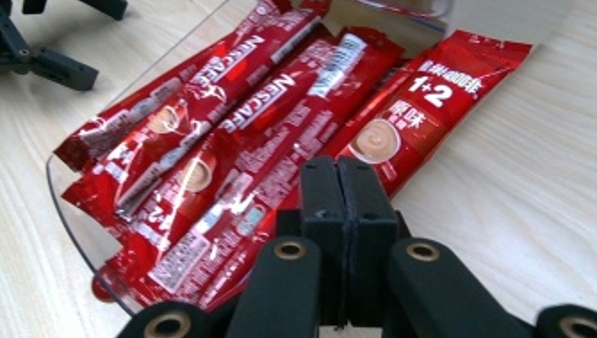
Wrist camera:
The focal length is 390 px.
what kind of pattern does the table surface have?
light wood grain
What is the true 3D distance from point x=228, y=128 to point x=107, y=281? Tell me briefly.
Measured in 3D, the distance from point x=228, y=128 to point x=107, y=281 is 8.1 cm.
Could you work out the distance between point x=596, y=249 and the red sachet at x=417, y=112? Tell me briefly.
The estimated distance from the red sachet at x=417, y=112 to point x=596, y=249 is 12.2 cm.
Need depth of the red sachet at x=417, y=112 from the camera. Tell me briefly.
The distance between the lens and the red sachet at x=417, y=112 is 14.6 cm.
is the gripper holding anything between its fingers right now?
no, the fingers are closed and empty
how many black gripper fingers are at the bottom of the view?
two
